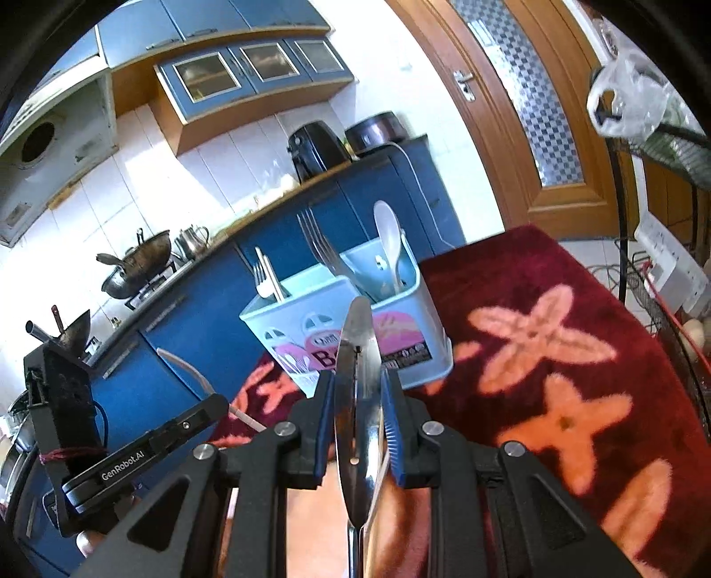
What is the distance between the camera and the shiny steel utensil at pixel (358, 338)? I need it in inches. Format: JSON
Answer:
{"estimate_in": 5}
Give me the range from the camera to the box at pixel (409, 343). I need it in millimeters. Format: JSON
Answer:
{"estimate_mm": 249}
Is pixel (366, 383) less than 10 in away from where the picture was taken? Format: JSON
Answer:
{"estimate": true}
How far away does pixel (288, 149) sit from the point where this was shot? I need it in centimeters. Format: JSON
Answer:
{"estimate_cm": 114}
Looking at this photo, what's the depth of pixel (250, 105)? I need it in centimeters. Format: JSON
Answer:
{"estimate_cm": 93}
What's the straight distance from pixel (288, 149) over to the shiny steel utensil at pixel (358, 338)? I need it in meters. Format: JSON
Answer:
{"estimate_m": 1.33}
